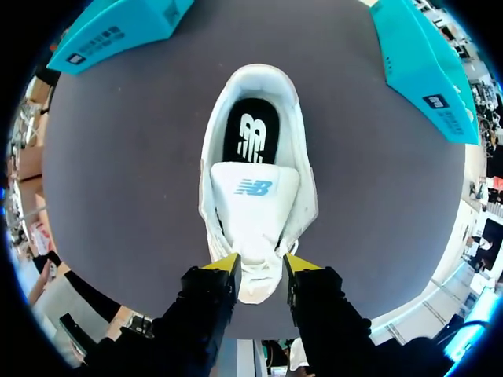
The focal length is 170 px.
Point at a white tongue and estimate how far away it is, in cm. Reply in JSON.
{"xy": [255, 194], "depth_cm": 12.7}
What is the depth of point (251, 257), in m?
0.152
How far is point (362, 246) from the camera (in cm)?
26.6
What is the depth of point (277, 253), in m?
0.149
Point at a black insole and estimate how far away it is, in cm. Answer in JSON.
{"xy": [252, 131], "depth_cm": 16.9}
